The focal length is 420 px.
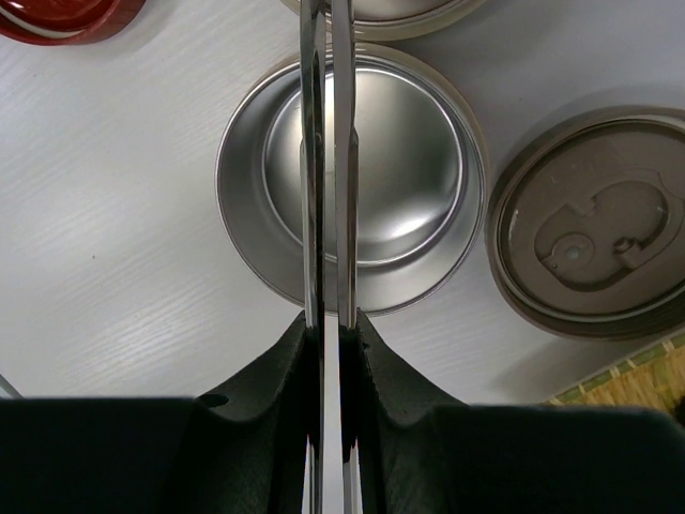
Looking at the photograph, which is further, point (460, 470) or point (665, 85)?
point (665, 85)

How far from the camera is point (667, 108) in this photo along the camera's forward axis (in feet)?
0.583

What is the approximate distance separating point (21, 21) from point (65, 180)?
8.2cm

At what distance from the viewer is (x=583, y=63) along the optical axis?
7.07 inches

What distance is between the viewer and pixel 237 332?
10.90 inches

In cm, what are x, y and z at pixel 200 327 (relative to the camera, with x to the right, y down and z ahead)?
(-9.5, 4.4, 28.0)

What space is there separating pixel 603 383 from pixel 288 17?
0.236 meters

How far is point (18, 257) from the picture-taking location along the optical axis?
279 millimetres

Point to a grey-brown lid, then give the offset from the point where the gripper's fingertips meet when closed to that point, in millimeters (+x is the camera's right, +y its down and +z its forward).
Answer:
(583,224), offset (123, -38, 56)

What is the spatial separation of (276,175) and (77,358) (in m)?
0.228

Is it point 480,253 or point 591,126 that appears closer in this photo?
point 591,126

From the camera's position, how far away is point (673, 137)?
0.180 meters

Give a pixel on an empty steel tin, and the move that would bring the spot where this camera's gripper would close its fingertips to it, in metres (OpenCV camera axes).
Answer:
[238, 203], offset (-0.044, -0.046, 0.041)

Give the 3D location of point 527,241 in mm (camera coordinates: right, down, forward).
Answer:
(93, -10, 211)

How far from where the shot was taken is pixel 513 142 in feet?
0.651

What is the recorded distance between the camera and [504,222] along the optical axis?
207mm

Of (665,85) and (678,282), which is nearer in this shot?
(665,85)

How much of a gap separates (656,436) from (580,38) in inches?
7.68

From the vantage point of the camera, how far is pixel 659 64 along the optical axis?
176 mm
